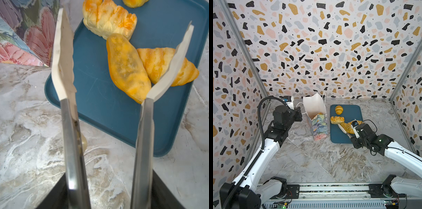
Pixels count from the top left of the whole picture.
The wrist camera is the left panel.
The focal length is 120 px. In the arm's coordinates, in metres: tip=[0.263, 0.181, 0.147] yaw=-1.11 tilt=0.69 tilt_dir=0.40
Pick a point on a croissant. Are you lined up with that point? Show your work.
Croissant: at (162, 61)
Going straight down, the gripper lands at: (104, 148)
Offset right in the picture ≈ 0.104 m
Offset up in the picture ≈ 0.147 m
Picture right, in the arm's axes = (cos(yaw), sin(yaw)) = (cos(-1.11), sin(-1.11)) = (0.445, -0.896)
Picture up, in the arm's axes = (-sin(yaw), cos(yaw)) = (0.896, 0.445)
Move = offset right · picture right + offset up · picture up = 0.104 · (0.445, -0.896) + 0.147 · (0.896, 0.445) = (0.178, -0.028) m
Goal = tip + move = (0.263, 0.181) + (0.178, -0.028) = (0.441, 0.153) m
Length of the move = √(0.178² + (-0.028)²) = 0.180 m
Lined up (within 0.02 m)? 0.180 ≥ 0.02, so no
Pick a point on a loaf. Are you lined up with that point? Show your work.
Loaf: at (126, 68)
Going straight down, the gripper lands at: (104, 148)
Offset right in the picture ≈ 0.036 m
Offset up in the picture ≈ 0.132 m
Picture right, in the arm's axes = (cos(yaw), sin(yaw)) = (cos(-1.11), sin(-1.11)) = (0.445, -0.896)
Picture up, in the arm's axes = (-sin(yaw), cos(yaw)) = (0.896, 0.445)
Move = offset right · picture right + offset up · picture up = 0.036 · (0.445, -0.896) + 0.132 · (0.896, 0.445) = (0.134, 0.026) m
Goal = tip + move = (0.263, 0.181) + (0.134, 0.026) = (0.397, 0.207) m
Length of the move = √(0.134² + 0.026²) = 0.136 m
Lined up (within 0.02 m)? 0.136 ≥ 0.02, so no
